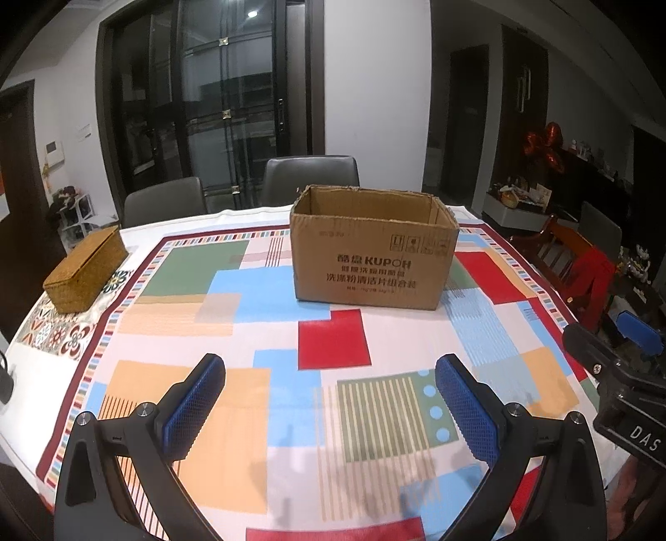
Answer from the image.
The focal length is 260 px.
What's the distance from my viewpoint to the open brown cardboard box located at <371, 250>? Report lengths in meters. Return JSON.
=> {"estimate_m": 0.34}
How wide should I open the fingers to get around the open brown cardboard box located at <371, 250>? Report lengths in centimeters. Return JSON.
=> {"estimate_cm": 23}
